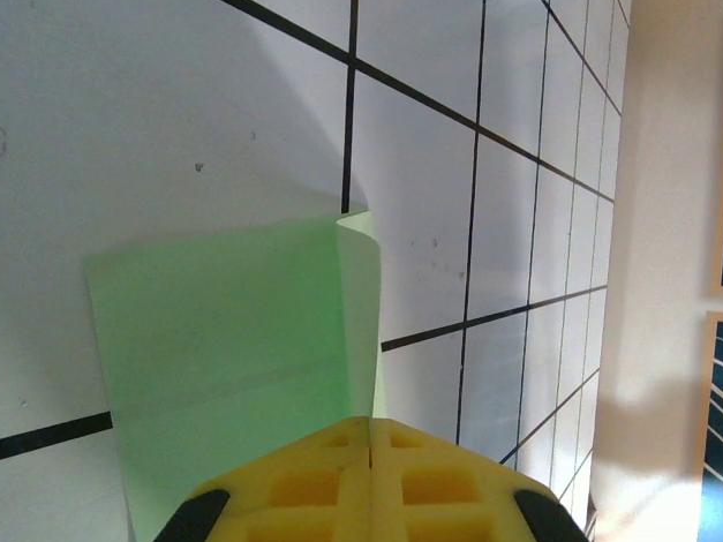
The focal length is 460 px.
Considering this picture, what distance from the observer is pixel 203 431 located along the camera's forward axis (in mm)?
116

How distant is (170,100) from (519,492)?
0.103 m

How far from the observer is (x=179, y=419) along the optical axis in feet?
0.361

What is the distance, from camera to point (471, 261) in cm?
23.5

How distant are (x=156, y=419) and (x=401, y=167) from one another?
0.403ft

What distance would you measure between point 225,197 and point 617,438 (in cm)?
65.0

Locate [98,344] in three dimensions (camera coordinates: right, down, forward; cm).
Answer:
(-5.5, 1.5, 9.4)

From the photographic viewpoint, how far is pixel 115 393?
0.321 ft

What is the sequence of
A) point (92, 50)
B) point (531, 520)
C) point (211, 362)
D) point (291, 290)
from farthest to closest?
point (291, 290)
point (211, 362)
point (92, 50)
point (531, 520)

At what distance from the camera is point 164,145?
0.102 meters

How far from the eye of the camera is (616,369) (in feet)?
1.944

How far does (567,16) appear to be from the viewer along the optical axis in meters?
0.336

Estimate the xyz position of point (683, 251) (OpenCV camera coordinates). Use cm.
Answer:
(38.9, -2.3, 54.9)

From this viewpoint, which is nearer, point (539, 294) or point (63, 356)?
point (63, 356)

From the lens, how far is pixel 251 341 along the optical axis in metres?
0.126

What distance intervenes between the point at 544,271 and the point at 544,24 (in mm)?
168

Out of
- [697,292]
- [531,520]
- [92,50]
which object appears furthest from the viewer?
[697,292]

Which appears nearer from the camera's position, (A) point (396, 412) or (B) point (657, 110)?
(A) point (396, 412)

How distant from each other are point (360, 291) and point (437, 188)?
0.068 m

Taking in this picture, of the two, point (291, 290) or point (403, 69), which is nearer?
point (291, 290)

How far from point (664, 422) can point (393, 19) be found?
60.8 cm

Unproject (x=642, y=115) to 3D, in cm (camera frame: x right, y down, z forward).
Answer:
(35.2, -19.4, 57.0)

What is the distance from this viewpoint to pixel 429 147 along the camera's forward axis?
19.4 centimetres
